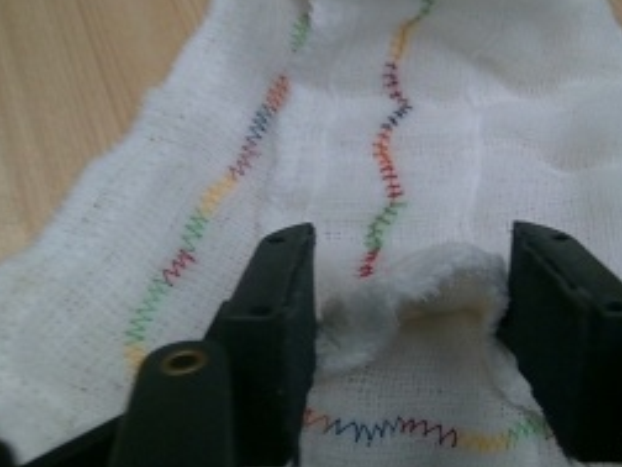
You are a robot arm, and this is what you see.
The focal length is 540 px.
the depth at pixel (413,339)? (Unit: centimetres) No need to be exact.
10 centimetres from the camera.
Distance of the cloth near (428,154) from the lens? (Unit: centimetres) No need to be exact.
14 centimetres or so.
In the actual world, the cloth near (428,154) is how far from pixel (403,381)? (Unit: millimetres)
approx 63 millimetres
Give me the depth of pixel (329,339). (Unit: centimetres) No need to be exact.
Close to 10 centimetres.
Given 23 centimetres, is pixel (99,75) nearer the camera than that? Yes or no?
yes
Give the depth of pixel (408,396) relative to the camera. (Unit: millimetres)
The depth is 97 millimetres.
